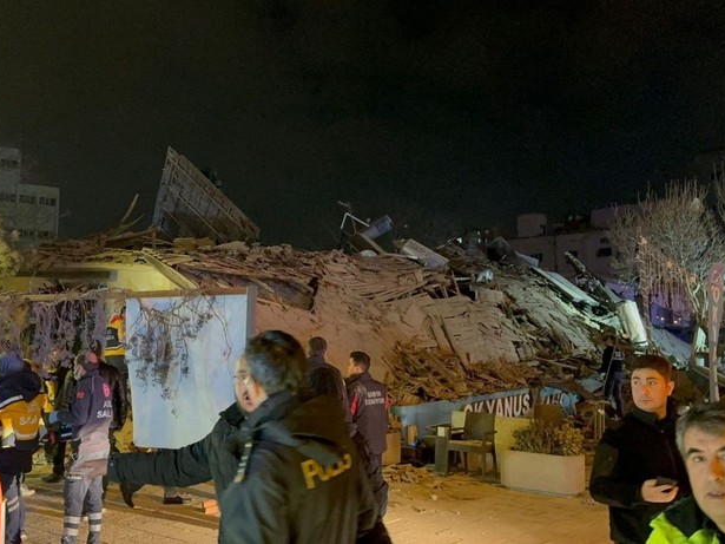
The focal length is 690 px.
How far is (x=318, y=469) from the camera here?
248 centimetres

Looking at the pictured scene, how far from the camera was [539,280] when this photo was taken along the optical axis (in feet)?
88.5

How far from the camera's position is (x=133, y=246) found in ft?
52.6

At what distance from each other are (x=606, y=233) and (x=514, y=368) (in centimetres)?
2896

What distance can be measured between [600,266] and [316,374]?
43146 millimetres

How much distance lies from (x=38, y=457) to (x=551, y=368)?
13.8 metres

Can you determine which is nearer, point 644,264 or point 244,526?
point 244,526

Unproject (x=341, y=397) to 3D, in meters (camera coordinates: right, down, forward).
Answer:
(-0.19, 1.13, 6.21)

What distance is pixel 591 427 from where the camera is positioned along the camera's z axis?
43.6ft

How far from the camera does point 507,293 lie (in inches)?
932

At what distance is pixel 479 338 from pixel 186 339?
12938mm

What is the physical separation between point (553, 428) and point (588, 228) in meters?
40.8

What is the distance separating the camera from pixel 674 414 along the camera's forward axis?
3810 millimetres

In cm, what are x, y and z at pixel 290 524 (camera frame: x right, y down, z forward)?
(-26, 90, 244)

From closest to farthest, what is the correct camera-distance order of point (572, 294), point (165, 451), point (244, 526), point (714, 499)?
point (714, 499) < point (244, 526) < point (165, 451) < point (572, 294)

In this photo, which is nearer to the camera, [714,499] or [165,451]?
[714,499]

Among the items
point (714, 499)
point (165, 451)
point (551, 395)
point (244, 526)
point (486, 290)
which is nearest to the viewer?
point (714, 499)

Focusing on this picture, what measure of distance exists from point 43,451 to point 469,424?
7587 mm

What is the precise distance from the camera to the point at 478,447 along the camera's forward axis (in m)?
10.4

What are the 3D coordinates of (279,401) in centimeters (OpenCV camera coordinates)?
(-31, 49, 260)

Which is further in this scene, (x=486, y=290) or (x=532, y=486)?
(x=486, y=290)

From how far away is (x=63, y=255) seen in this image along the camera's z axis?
14667 mm

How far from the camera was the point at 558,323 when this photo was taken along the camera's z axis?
23694 millimetres
